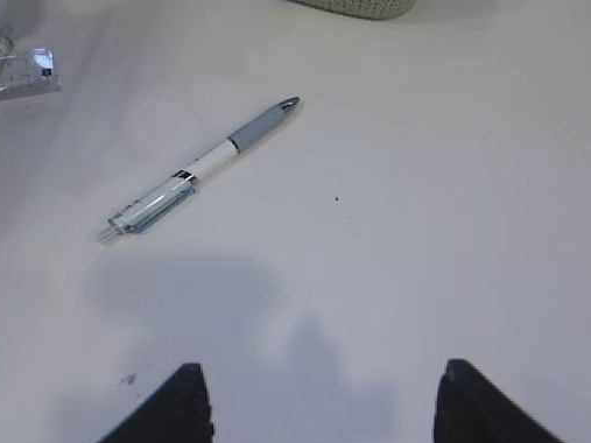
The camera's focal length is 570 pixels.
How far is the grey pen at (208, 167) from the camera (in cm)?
33.9
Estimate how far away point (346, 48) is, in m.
0.388
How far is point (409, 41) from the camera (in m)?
0.396
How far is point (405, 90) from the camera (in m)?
0.378
